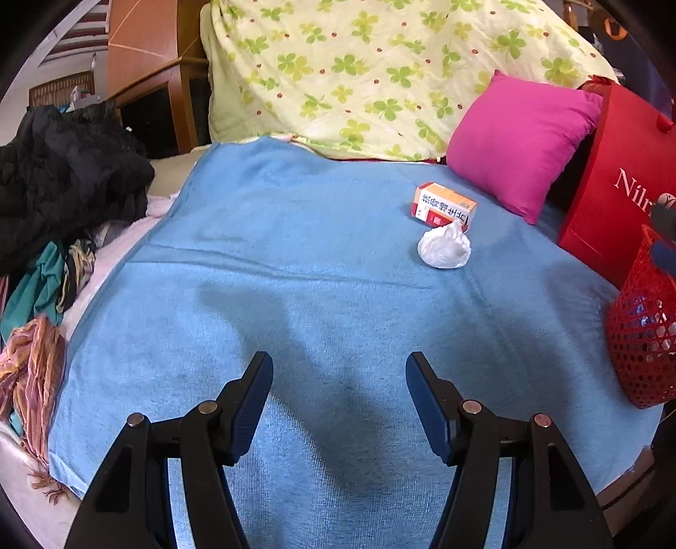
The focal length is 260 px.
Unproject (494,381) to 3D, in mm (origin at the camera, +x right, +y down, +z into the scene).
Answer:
(129, 75, 175)

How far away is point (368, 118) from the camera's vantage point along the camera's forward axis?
0.728 meters

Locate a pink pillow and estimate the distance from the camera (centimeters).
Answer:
[519, 143], 34.9 centimeters

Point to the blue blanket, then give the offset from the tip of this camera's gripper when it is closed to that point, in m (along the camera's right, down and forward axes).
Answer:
[295,275], offset (-0.046, -0.051, 0.157)

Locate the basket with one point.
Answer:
[642, 333]

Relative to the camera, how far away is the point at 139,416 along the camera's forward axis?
60 mm

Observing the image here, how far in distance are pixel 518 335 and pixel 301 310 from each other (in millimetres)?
218

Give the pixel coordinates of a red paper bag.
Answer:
(621,186)

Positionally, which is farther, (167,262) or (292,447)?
(167,262)

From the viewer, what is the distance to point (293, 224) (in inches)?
14.72

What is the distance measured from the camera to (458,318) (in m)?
0.227

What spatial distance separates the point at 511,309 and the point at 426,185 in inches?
8.30

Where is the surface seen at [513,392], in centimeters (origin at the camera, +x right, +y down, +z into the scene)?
(14.6, 8.5, 16.5)

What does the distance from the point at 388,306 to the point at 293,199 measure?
0.296 metres

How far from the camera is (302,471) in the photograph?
0.134 m

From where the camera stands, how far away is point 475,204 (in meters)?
0.312

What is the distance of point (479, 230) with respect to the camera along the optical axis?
0.344 m

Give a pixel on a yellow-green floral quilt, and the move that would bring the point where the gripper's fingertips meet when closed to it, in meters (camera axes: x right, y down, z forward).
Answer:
(372,71), offset (0.126, -0.817, 0.545)

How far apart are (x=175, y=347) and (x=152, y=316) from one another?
67mm

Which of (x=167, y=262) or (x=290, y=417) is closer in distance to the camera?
(x=290, y=417)

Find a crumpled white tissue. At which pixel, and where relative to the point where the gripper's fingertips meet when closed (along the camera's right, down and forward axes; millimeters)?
(444, 247), offset (114, -80, 126)

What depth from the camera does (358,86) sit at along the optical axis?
70.6cm

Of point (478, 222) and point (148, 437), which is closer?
point (148, 437)
